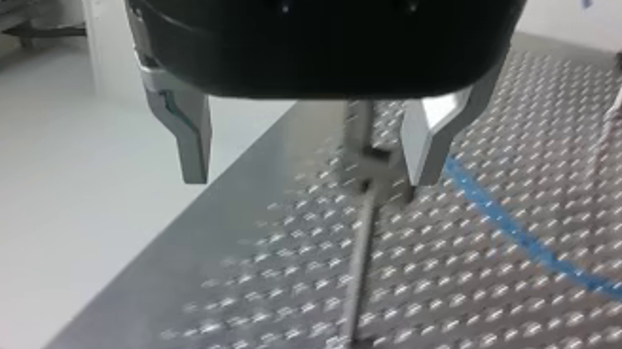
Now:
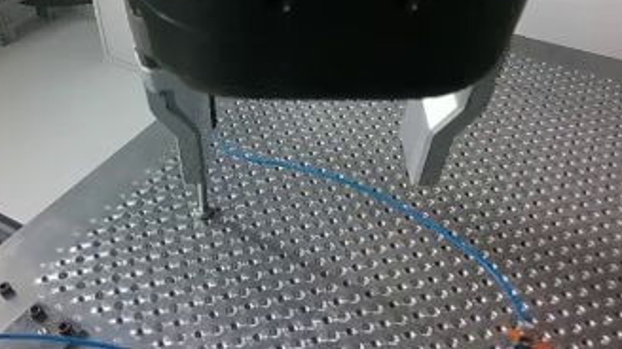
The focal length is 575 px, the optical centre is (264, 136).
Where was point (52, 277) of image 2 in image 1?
out of view
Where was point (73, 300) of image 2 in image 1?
out of view
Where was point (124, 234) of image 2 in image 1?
out of view
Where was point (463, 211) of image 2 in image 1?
out of view
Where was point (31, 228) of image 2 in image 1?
out of view
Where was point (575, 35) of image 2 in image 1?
out of view
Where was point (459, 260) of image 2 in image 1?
out of view
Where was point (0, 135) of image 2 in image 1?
out of view
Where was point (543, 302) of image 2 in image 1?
out of view
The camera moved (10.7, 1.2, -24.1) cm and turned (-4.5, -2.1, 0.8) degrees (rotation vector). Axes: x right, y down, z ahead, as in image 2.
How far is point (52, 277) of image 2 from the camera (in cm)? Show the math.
Same point in image 1: out of view, so can't triangulate
Depth ≈ 48.5 cm
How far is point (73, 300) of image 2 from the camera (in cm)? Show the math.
Same point in image 1: out of view, so can't triangulate
Depth ≈ 46.6 cm
